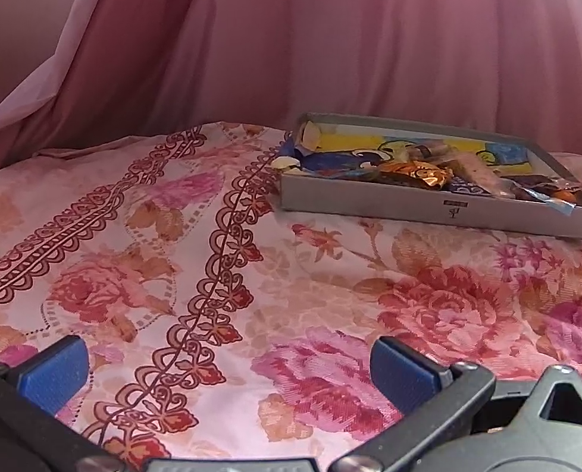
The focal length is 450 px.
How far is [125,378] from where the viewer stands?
240mm

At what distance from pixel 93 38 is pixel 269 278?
44.8 cm

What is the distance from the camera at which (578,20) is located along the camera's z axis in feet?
1.736

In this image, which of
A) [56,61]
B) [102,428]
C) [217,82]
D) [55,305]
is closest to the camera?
[102,428]

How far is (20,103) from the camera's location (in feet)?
1.600

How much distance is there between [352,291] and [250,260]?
0.306ft

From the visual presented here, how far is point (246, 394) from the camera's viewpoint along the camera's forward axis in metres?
0.256

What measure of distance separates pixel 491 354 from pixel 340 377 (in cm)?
13.4

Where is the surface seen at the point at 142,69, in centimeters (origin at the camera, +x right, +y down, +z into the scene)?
(-24.9, -28.9, 69.0)

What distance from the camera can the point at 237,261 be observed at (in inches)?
15.07

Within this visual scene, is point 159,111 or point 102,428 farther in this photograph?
point 159,111

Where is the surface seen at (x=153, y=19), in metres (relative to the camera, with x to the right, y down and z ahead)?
(-0.217, -0.357, 0.636)

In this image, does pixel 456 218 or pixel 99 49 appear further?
pixel 99 49

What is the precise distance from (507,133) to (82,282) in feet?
2.504

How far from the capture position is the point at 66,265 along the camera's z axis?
0.356m

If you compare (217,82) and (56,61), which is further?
(217,82)

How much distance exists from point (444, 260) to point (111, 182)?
407mm

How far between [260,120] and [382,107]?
0.224m

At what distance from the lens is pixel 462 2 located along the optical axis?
642mm

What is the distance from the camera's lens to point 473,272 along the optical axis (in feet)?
1.244

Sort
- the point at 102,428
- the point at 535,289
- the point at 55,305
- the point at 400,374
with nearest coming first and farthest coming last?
the point at 400,374 → the point at 102,428 → the point at 55,305 → the point at 535,289

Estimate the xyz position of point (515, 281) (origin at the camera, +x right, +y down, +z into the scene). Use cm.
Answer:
(21.3, 4.2, 37.5)

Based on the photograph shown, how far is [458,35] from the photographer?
0.674 meters
